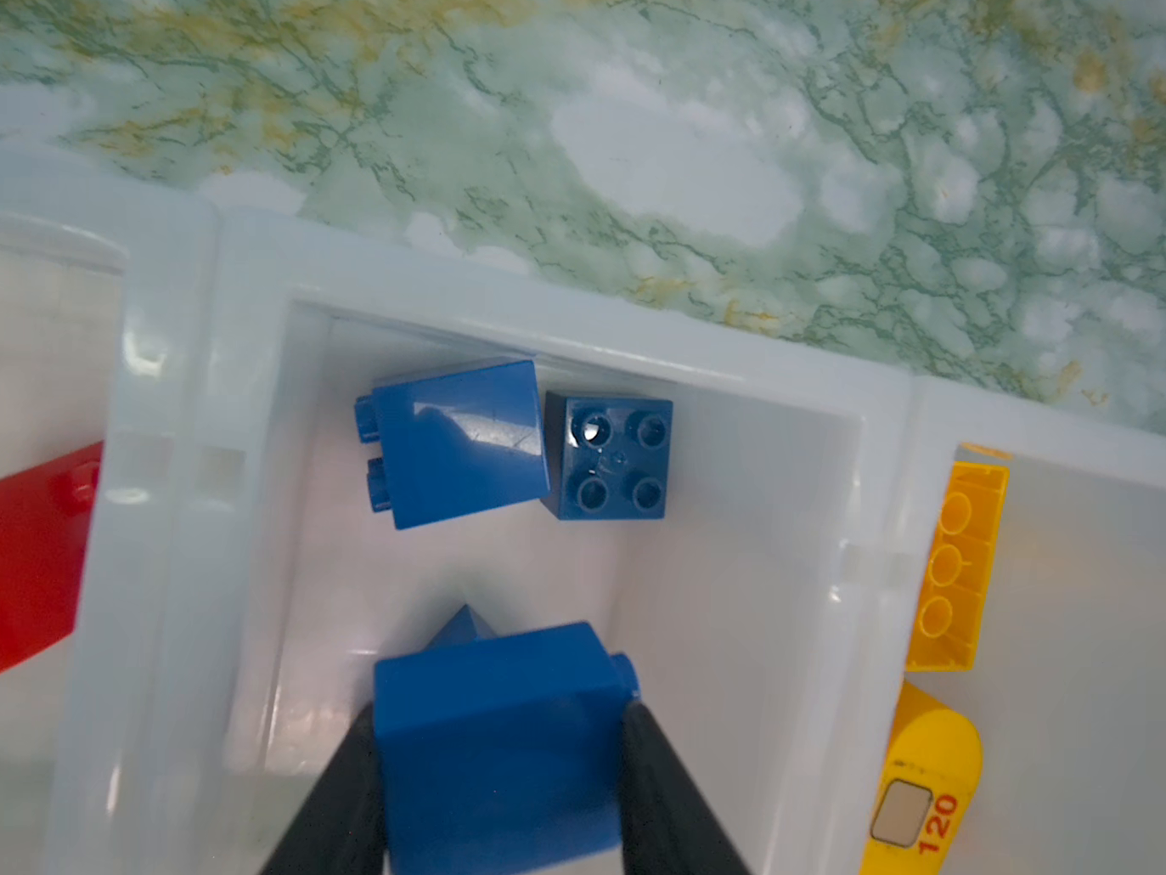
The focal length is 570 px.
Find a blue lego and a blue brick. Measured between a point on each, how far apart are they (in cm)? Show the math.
Blue lego: pixel (452, 426), depth ≈ 13.3 cm
Blue brick: pixel (497, 716), depth ≈ 8.3 cm
Offset across the image ≈ 4.0 cm
Depth offset = 13.3 − 8.3 = 5.0 cm
Total distance = √(offset across the image² + depth offset²) = √(4.0² + 5.0²) = 6.4 cm
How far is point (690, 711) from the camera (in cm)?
13.5
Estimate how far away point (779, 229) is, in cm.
18.4
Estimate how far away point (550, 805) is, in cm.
8.7
